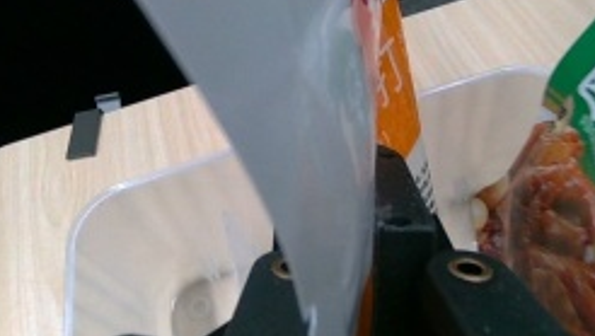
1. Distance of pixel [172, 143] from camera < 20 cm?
no
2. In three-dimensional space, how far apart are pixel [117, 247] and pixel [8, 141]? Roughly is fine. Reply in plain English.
The distance separating pixel [117, 247] and pixel [8, 141] is roughly 92 cm.
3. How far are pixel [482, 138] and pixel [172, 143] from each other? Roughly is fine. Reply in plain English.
From pixel [482, 138] to pixel [172, 143] it is 21 cm.
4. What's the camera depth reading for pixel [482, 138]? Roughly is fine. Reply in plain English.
The estimated depth of pixel [482, 138] from the camera is 28 cm.
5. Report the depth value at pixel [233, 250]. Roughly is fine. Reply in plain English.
The range from the camera to pixel [233, 250] is 30 cm.
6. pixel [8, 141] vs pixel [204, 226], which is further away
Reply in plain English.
In this photo, of pixel [8, 141] and pixel [204, 226], the more distant one is pixel [8, 141].
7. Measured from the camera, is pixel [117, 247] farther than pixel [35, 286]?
no
